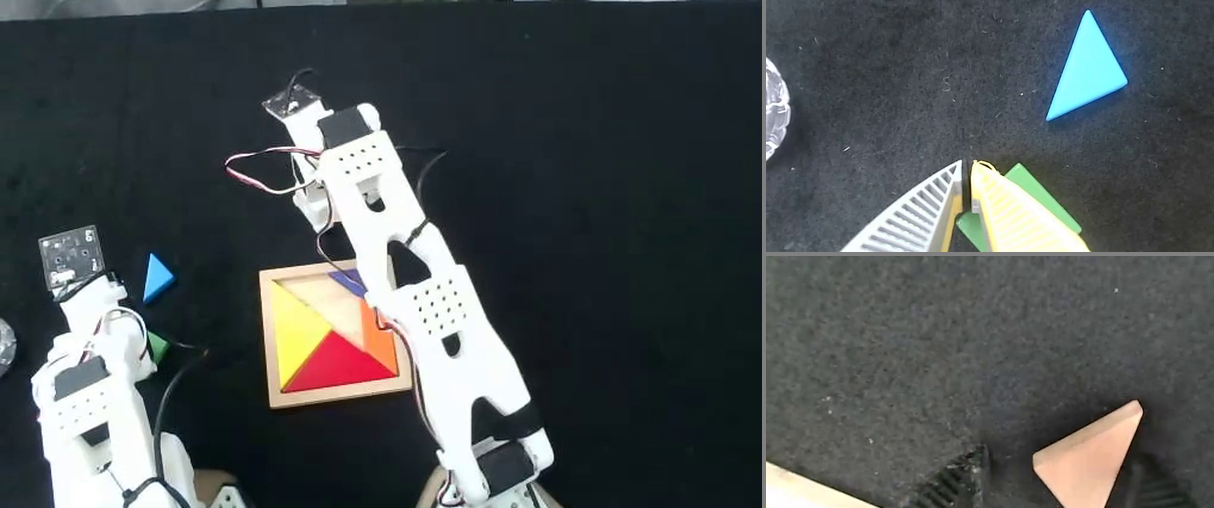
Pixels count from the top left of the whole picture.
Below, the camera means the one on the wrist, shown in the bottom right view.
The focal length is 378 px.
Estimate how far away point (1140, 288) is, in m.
0.099
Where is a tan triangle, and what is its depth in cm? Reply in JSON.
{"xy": [1089, 463], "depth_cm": 10.9}
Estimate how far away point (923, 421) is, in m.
0.118
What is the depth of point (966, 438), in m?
0.120
